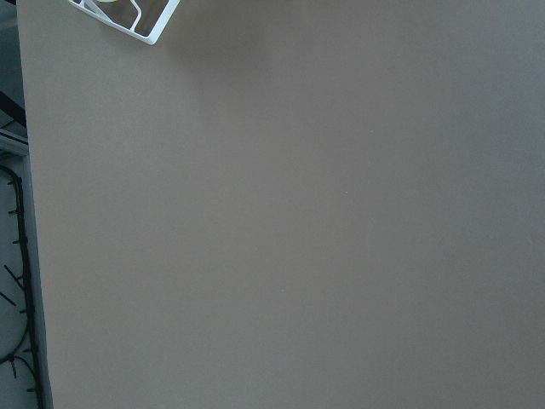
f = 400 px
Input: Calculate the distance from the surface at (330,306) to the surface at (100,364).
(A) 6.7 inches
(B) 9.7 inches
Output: B
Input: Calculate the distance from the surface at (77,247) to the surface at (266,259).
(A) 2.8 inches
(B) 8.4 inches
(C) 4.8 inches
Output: B
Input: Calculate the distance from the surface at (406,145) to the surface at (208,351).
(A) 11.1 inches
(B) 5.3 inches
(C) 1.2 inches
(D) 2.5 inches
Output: A
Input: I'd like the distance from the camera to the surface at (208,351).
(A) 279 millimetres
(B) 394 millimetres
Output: B
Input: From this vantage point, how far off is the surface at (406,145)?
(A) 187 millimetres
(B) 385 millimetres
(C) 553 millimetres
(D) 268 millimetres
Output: B
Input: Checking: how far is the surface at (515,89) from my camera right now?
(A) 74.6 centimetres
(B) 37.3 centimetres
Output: B
